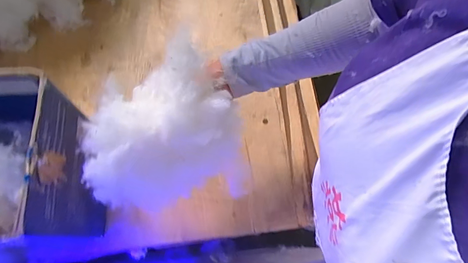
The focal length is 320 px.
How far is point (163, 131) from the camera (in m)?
0.292
